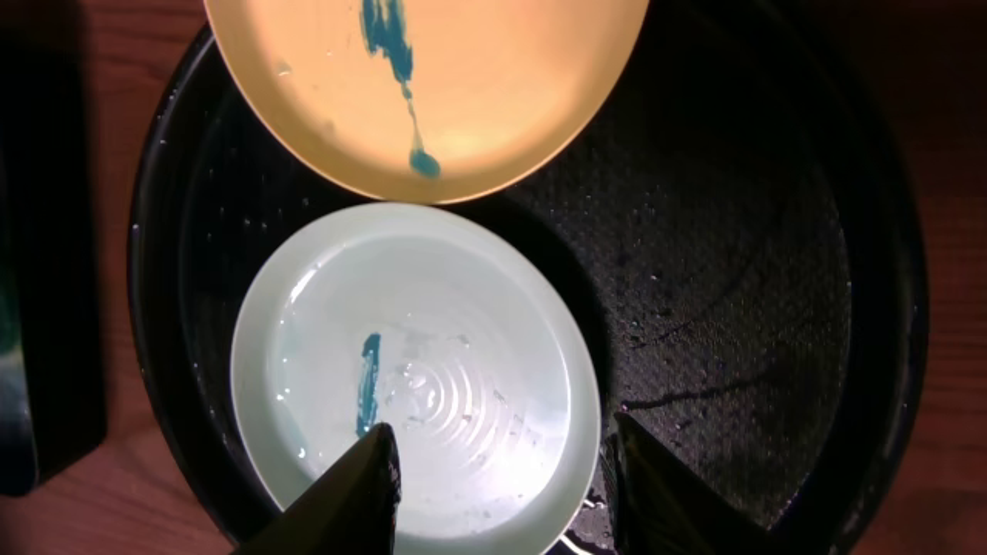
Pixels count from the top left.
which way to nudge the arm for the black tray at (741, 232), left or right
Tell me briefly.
Right, judging by the image.
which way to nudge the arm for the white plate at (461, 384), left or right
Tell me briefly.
Left, judging by the image.
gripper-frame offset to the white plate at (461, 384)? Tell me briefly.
You'd move 14 millimetres left, 75 millimetres down and 123 millimetres forward.
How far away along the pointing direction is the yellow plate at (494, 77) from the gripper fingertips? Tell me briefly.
152 millimetres from the fingertips.
